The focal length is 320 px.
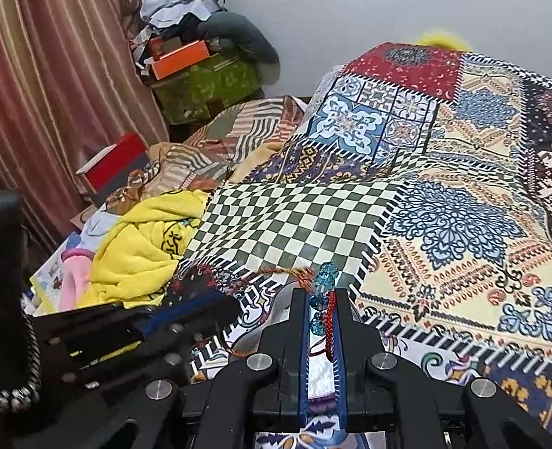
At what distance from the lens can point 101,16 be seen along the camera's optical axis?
4.394ft

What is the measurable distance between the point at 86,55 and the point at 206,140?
1.087 meters

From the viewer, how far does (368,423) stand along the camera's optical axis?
65 millimetres

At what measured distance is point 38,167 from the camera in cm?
131.8

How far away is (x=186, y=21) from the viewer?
1297mm

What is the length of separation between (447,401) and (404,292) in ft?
0.587

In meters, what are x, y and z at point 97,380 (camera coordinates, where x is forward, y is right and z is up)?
(0.109, -0.077, -0.065)

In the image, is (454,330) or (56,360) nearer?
(56,360)

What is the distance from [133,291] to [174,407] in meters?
0.439

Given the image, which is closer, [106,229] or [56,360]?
[56,360]

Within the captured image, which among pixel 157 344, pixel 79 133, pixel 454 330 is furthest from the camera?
pixel 79 133

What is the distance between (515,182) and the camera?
0.363 m

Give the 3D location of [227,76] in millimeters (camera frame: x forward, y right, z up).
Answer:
(1520, -267, 755)

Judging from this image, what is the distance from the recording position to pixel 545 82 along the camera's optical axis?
1.520 feet

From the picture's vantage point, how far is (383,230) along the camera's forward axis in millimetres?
267

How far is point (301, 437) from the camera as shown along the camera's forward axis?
7.07 inches

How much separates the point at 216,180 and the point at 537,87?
80.6cm

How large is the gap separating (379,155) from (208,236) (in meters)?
0.306

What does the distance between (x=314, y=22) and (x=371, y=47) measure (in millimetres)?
306

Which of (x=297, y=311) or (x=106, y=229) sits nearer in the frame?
(x=297, y=311)

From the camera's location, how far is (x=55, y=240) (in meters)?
1.460

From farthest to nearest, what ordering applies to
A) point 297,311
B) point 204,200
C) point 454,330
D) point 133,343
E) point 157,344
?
point 204,200 → point 454,330 → point 133,343 → point 157,344 → point 297,311

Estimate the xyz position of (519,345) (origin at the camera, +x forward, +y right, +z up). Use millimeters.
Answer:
(160, 163, -85)
